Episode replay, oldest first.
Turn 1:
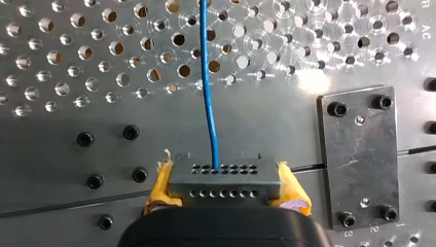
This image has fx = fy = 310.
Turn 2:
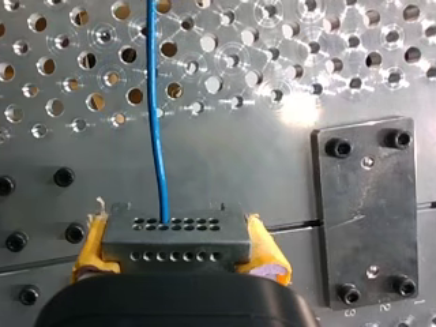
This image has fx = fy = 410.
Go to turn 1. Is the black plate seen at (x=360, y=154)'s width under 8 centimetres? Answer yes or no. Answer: yes
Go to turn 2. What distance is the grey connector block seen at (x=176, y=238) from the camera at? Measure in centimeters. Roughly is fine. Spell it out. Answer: eleven centimetres
